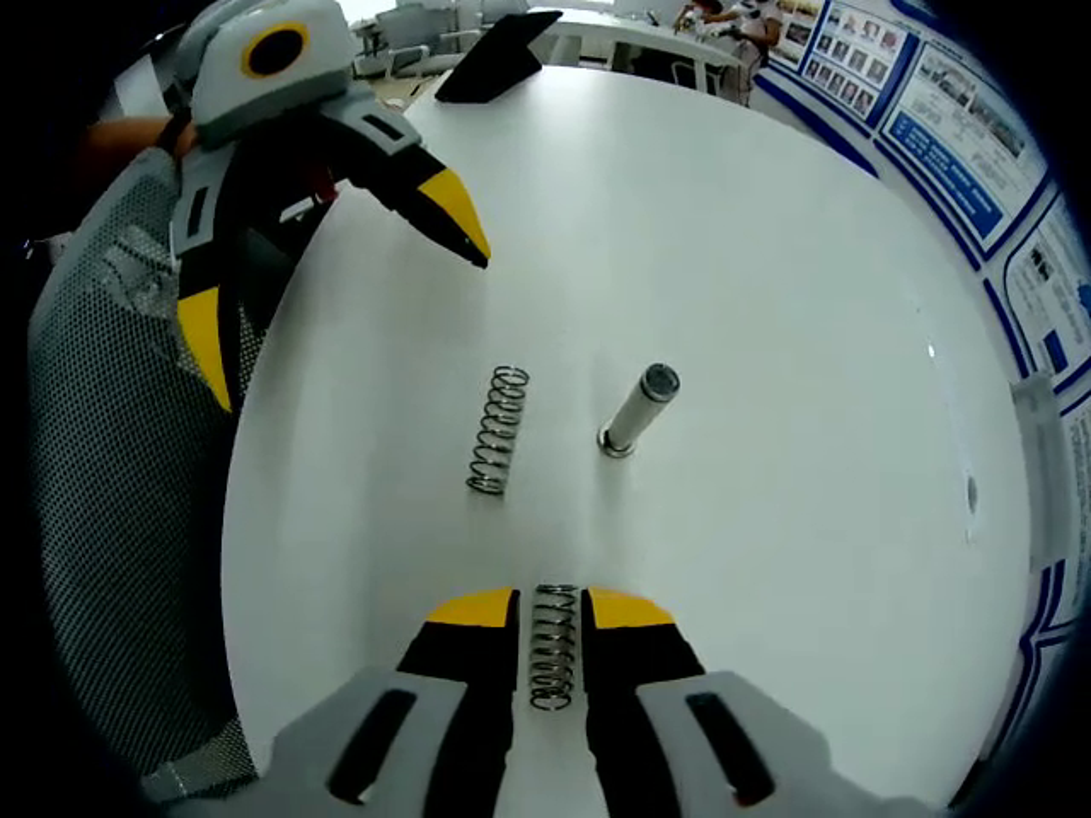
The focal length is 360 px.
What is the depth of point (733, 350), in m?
0.175
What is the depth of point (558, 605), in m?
0.124
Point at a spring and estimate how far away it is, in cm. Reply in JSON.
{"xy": [490, 467], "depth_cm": 14.3}
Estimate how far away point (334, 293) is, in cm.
17.1
